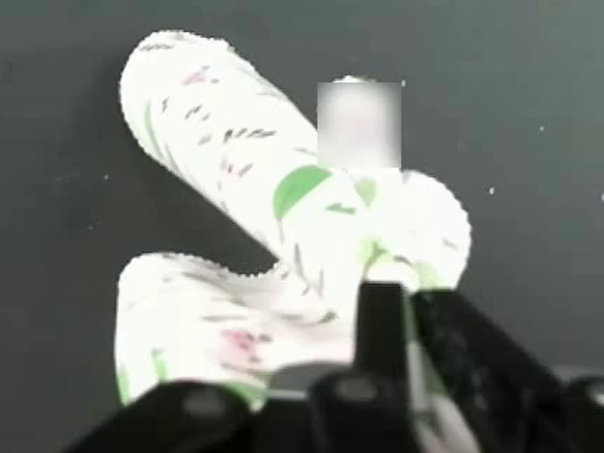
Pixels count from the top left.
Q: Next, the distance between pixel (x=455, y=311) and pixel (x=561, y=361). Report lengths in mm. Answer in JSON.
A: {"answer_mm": 283}
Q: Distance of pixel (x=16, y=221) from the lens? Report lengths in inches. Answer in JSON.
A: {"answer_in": 15.5}
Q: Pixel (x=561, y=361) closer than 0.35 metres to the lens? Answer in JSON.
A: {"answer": false}
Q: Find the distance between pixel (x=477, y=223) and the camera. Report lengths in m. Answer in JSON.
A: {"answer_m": 0.418}
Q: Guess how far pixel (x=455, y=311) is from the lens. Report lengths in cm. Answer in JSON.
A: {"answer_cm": 16.9}
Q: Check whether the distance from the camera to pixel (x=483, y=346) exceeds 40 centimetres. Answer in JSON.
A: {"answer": false}
